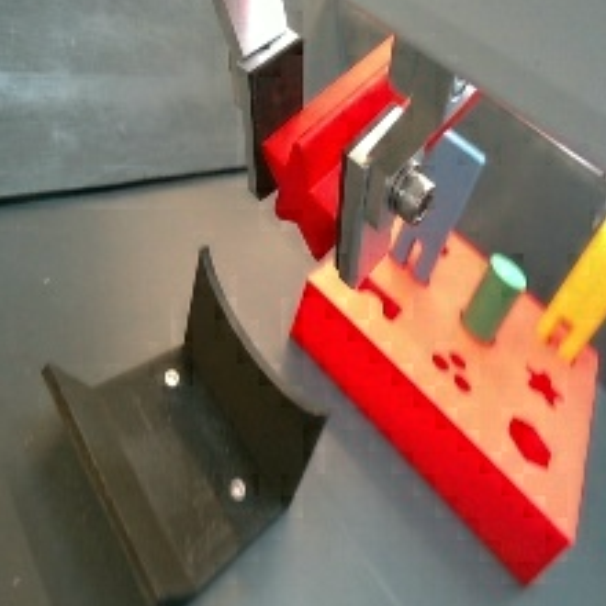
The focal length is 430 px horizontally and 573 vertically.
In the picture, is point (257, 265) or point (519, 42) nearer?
point (519, 42)

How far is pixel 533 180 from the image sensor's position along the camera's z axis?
0.54m

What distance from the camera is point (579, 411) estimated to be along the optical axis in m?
0.37

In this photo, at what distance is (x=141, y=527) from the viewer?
217 mm

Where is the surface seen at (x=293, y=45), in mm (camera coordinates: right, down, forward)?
(-3, -59, 130)

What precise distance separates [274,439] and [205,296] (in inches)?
3.37

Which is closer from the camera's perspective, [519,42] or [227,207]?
[519,42]

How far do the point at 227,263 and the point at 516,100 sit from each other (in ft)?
1.19

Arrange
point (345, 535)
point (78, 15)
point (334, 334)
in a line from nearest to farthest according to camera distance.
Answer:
point (345, 535) → point (334, 334) → point (78, 15)

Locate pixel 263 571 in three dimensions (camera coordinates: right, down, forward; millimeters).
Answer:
(-23, 118, 252)

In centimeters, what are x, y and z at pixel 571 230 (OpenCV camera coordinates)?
(32.5, -6.6, 52.1)

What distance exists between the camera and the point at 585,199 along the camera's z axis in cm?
51.1

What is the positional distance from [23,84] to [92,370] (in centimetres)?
21.4

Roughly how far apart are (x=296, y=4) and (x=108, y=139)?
33.6cm

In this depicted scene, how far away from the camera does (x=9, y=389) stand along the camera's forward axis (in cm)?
26.1

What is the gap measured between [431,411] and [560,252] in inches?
12.83

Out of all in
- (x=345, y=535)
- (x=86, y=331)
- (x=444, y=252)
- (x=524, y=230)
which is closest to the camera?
(x=345, y=535)

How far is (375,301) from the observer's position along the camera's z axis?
36.4cm

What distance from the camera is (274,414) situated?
265 mm

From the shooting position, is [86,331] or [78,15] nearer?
[86,331]

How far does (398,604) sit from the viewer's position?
26.8 centimetres

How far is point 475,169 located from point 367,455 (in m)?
0.20

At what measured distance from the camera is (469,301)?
1.272 feet
